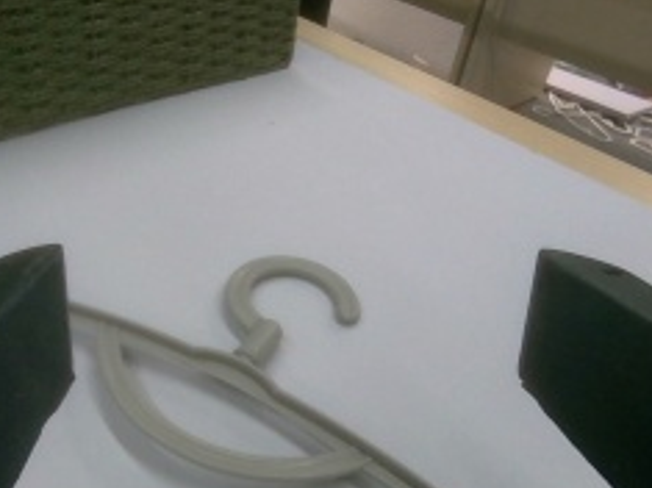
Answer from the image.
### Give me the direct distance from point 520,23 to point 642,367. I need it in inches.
72.9 inches

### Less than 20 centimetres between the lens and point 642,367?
yep

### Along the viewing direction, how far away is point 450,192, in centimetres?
40.0 centimetres

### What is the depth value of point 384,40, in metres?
2.438 metres

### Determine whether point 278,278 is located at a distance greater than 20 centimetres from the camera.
yep

